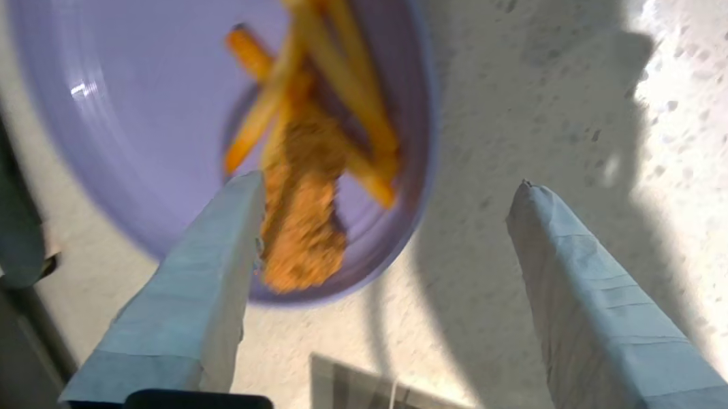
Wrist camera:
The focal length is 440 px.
How far away does the plate located at 133,107 sit from the point where this was shot? Round it.
Answer:
Somewhere near 8in.
How far away does point 139,41 sit from the point where this was shot? Round it.
Answer:
Looks like 7in.
Checking: how far is the plate located at 133,107 from point 15,400? Round it.
Answer:
~13in
Which is nearer to us in this shot, point 15,400 or point 125,187?
Answer:
That would be point 125,187.
Order point 45,276 and point 105,101 by distance to the camera: which is closest?
Answer:
Point 105,101 is closer.
I'm trying to tell which is farther from the camera, point 16,337 or point 331,36.
Answer:
Point 16,337 is further.
how far point 16,337 from point 125,187
Round it.
Answer:
Just about 8in.
